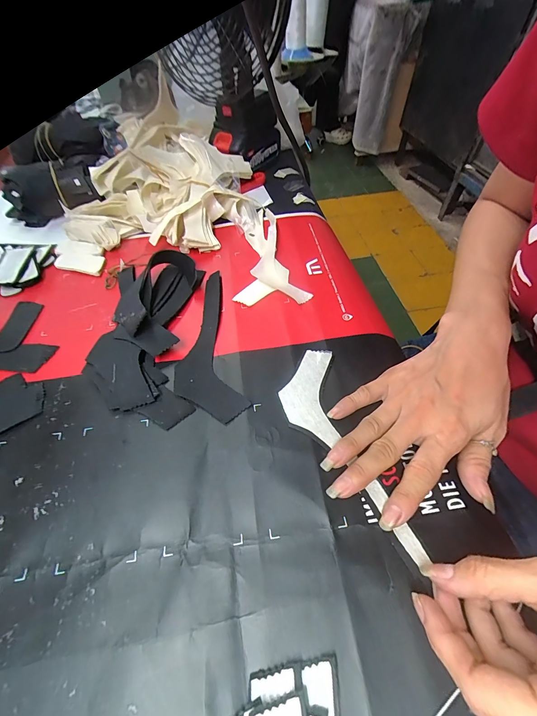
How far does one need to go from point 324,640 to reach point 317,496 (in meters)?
0.077

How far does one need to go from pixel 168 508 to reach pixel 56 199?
17.94 inches

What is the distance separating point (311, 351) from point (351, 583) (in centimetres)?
17.6

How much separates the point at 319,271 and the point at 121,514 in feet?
0.995

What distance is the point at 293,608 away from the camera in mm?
184

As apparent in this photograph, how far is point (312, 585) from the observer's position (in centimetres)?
19.1

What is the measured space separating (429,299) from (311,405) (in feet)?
4.564

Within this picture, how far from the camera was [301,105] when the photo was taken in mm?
597

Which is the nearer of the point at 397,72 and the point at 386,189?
the point at 397,72

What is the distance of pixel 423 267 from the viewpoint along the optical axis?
4.817 feet

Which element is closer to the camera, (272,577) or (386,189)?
(272,577)

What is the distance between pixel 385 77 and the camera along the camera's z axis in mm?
1664

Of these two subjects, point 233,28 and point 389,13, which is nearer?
point 233,28

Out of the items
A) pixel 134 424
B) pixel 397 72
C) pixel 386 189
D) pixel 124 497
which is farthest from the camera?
pixel 386 189

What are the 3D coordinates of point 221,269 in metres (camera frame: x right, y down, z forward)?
(-0.056, -0.107, 0.373)

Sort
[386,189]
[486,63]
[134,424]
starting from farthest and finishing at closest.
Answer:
[386,189]
[486,63]
[134,424]

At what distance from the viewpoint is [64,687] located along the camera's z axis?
16.8cm

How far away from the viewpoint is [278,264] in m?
0.367

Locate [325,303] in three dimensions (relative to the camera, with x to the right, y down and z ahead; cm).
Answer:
(6.1, -5.9, 33.2)

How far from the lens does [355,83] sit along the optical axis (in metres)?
1.868

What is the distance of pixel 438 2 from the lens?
1391 mm

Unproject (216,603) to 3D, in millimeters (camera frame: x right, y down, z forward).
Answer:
(-31, 149, 188)

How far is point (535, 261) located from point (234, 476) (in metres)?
0.267
